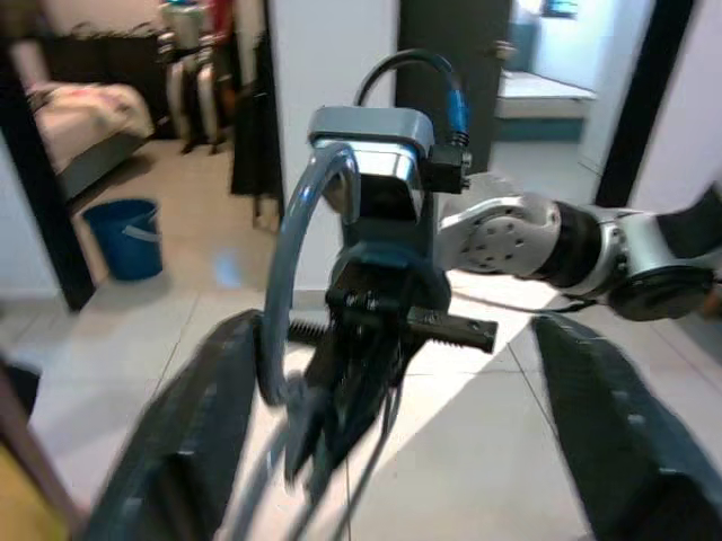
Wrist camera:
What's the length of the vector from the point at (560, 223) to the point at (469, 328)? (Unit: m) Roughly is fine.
They're about 0.15 metres apart.

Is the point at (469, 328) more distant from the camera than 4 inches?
Yes

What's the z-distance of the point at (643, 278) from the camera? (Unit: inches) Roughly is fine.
The camera is 12 inches from the point at (643, 278).

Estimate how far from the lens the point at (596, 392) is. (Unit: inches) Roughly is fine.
The point at (596, 392) sits about 3 inches away.

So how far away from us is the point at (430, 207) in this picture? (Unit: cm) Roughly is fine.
Around 22 centimetres.

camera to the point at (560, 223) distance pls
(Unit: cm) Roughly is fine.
30 centimetres or so.

